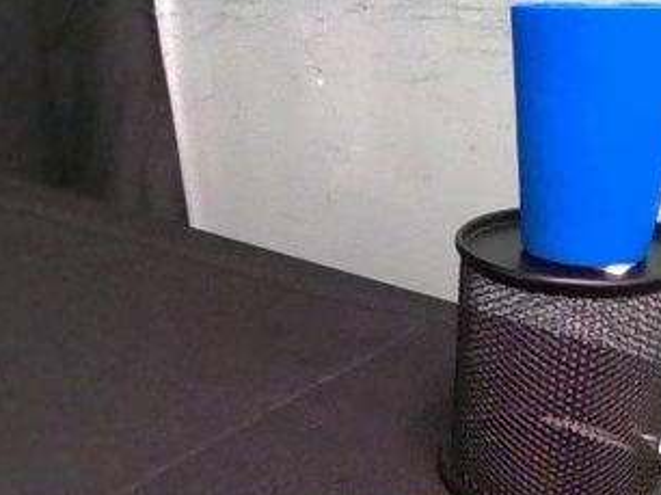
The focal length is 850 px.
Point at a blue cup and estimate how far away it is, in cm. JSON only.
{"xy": [605, 72], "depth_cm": 25.6}
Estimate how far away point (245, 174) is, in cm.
103.6
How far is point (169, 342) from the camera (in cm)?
47.0
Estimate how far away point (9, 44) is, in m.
0.88
